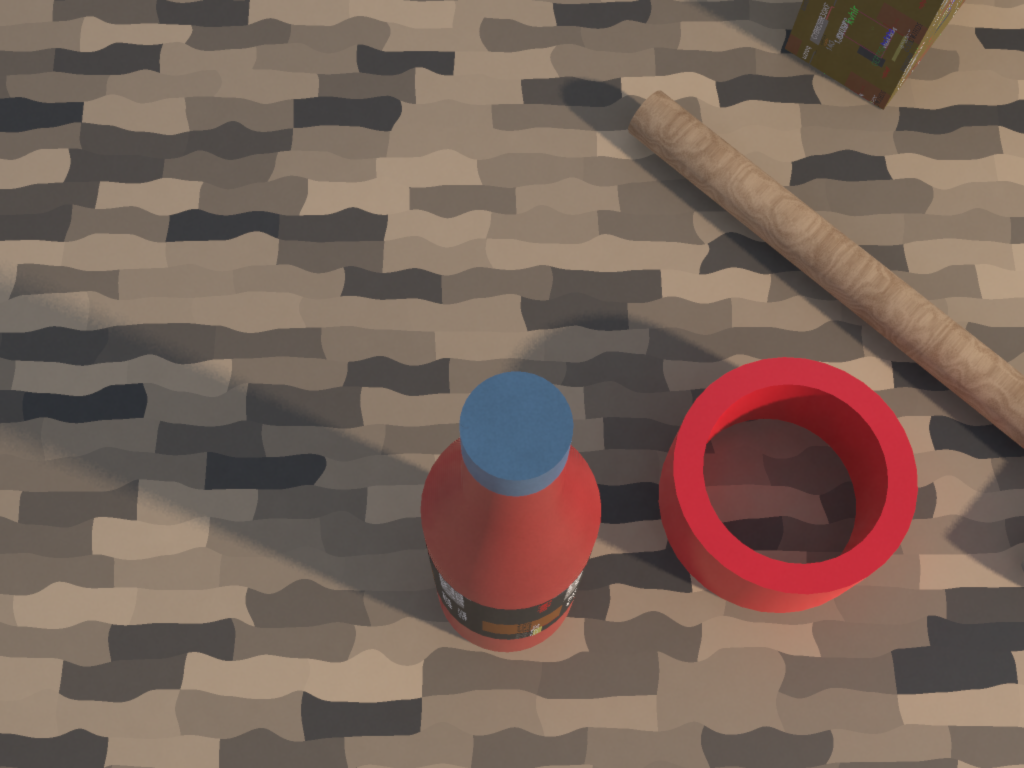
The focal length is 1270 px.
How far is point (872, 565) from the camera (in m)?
0.508
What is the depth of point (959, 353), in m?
0.563
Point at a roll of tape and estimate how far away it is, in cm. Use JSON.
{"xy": [838, 425], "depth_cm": 55.2}
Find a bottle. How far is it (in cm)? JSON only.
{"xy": [510, 515], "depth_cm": 36.5}
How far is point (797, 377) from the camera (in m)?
0.534
